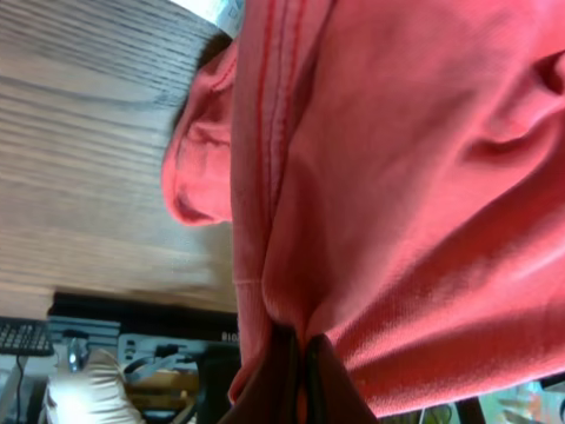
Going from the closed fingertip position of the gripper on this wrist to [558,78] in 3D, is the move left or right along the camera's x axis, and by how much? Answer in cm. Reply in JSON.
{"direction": "right", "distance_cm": 11.0}

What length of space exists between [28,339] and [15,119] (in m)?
2.01

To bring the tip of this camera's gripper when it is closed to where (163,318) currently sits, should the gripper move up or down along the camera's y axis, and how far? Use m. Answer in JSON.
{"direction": "down", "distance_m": 0.051}

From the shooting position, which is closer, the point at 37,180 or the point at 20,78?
the point at 20,78

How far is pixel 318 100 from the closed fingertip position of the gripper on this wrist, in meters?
0.08

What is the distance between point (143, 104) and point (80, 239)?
0.12 metres

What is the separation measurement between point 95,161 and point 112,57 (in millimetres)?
62

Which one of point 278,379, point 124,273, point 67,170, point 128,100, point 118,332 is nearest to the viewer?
point 278,379

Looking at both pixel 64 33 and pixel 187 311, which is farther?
pixel 187 311

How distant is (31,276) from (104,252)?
67 millimetres

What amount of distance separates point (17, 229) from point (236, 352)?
0.18 metres

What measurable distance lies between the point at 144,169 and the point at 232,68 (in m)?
0.09

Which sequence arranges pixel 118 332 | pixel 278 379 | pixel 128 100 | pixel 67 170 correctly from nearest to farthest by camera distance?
pixel 278 379 → pixel 128 100 → pixel 67 170 → pixel 118 332

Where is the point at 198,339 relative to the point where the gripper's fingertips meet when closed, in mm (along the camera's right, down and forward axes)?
(-71, 68, 215)

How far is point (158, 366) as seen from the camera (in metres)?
0.34

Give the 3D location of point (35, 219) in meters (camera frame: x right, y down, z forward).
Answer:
(-0.144, 0.004, 0.230)

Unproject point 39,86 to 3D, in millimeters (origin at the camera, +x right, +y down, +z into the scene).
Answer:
(-100, -52, 163)

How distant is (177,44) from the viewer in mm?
148

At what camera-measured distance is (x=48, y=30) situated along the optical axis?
0.14 m

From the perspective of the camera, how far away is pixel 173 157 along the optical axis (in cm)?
16.9

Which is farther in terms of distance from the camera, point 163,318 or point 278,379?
point 163,318

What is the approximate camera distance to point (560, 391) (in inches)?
18.09

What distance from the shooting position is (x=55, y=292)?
0.30m

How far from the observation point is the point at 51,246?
252mm

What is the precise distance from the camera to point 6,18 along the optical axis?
14.1 centimetres

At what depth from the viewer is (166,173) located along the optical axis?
174 millimetres

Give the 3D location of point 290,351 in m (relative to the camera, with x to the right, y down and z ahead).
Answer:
(0.002, 0.029, 0.079)
